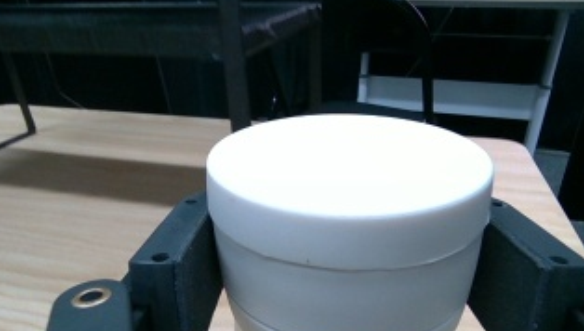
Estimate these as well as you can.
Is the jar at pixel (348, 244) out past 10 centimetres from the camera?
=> No.
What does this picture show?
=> It shows a white lidded container between the dark jaws of a gripper, with a light wood-look surface below.
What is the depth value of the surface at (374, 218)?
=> Roughly 6.1 centimetres.
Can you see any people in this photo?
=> No, there are no people in view.
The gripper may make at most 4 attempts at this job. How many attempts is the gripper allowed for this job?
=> The gripper is allowed at most 4 attempts.
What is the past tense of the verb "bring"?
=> Brought
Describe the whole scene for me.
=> A round white container with a smooth lid sits between two dark gripper jaws, above a light wood-look surface. Behind it is a dark raised frame, and the background is mostly black. A pale frame with a shelf stands at the upper right.
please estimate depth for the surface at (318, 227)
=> Roughly 6.2 centimetres.
